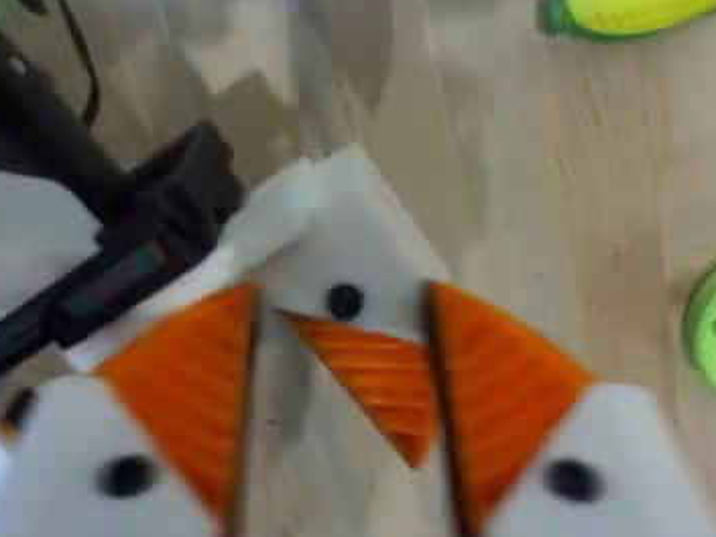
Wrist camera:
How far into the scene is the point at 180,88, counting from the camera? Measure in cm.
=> 35.1 centimeters.
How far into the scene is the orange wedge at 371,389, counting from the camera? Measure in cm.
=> 21.5 centimeters.
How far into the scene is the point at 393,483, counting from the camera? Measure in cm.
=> 44.5 centimeters.
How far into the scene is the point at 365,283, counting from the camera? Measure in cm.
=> 19.4 centimeters.
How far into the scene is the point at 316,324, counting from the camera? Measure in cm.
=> 20.3 centimeters.
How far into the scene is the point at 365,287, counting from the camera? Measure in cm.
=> 19.4 centimeters.
